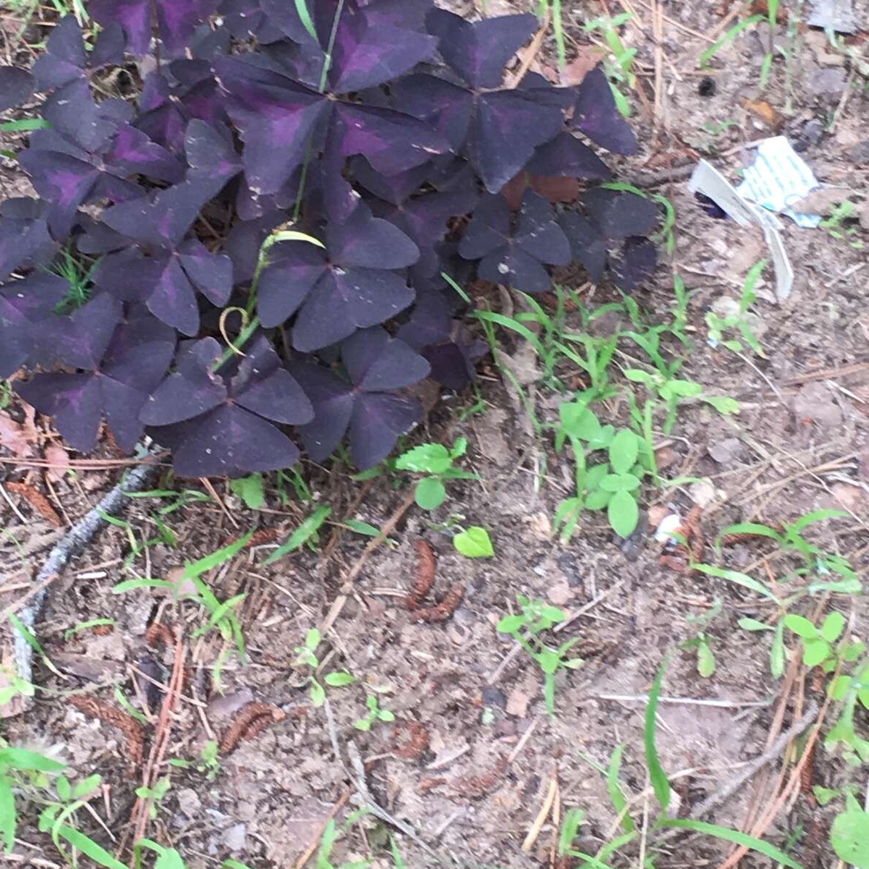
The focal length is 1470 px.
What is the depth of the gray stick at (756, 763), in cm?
58.6
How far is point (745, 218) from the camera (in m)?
0.686
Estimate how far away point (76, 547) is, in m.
0.628
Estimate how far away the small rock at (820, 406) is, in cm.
64.9
